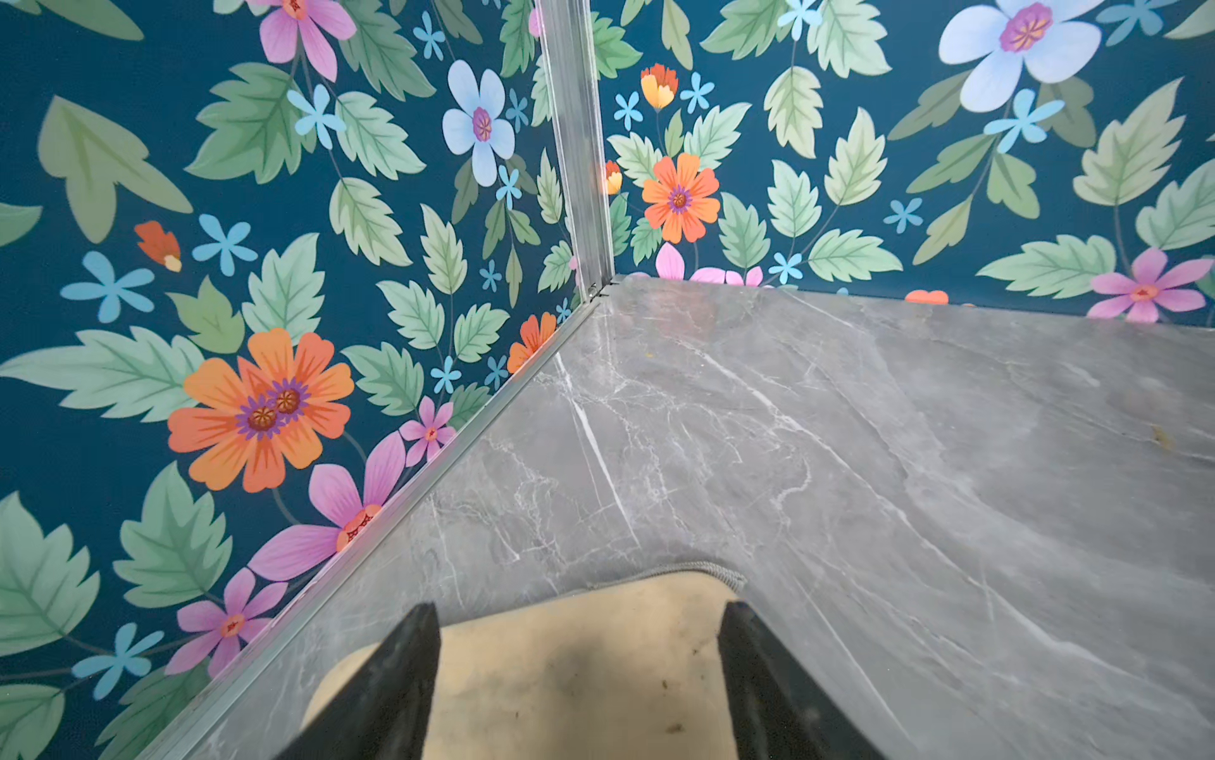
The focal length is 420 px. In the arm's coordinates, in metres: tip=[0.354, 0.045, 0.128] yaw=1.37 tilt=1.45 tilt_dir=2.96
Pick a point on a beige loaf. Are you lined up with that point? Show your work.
Beige loaf: pixel (571, 672)
Going straight down, the gripper lands at: (606, 752)
Offset right in the image ≈ -0.010 m
Offset up in the image ≈ 0.021 m
Image right, in the arm's axes = (cos(yaw), sin(yaw)) = (cos(1.37), sin(1.37)) = (0.199, 0.980)
Image up, in the arm's axes = (-sin(yaw), cos(yaw)) = (-0.980, 0.199)
Move = offset right · image right + offset up · image up = -0.010 · (0.199, 0.980) + 0.021 · (-0.980, 0.199) = (-0.023, -0.006) m
New position = tip + move = (0.354, 0.045) + (-0.023, -0.006) = (0.331, 0.039) m
Length of the move = √((-0.023)² + (-0.006)²) = 0.024 m
Lined up (within 0.02 m)? 0.024 ≥ 0.02, so no
